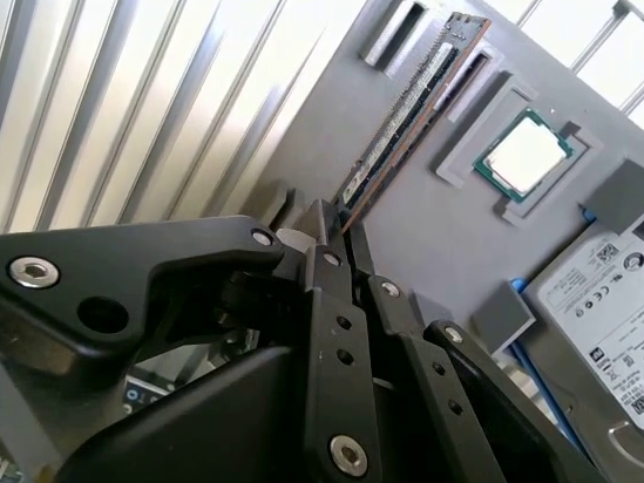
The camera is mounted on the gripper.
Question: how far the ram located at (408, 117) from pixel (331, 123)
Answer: 10.1 cm

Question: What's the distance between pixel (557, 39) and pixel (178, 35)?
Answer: 18.3 cm

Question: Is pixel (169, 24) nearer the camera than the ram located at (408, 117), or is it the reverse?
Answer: The ram located at (408, 117)

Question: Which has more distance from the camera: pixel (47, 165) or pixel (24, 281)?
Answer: Pixel (47, 165)

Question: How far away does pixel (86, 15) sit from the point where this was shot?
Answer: 21.5 cm

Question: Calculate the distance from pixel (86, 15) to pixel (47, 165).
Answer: 8.3 cm

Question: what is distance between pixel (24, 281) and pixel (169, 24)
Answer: 19.2 cm

